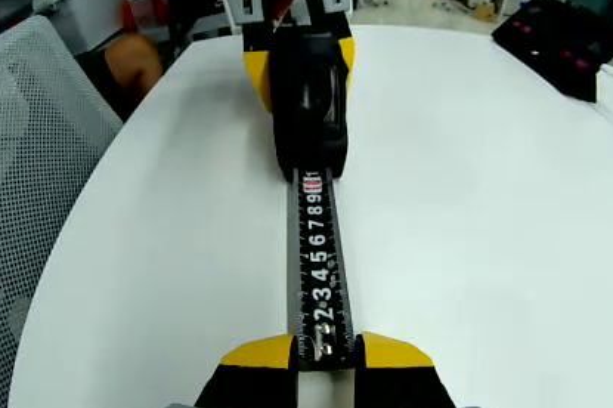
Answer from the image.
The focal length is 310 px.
Query: How wide do my fingers need to spread to hold the black tape measure in cm?
Result: 2.5
